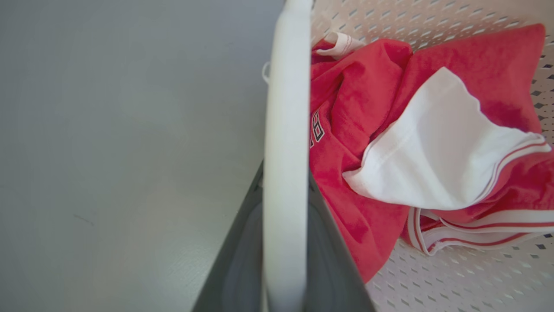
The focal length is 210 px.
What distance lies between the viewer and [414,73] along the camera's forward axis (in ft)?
0.49

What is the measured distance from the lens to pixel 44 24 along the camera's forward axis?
17.3 centimetres

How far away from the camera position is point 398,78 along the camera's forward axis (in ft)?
0.50
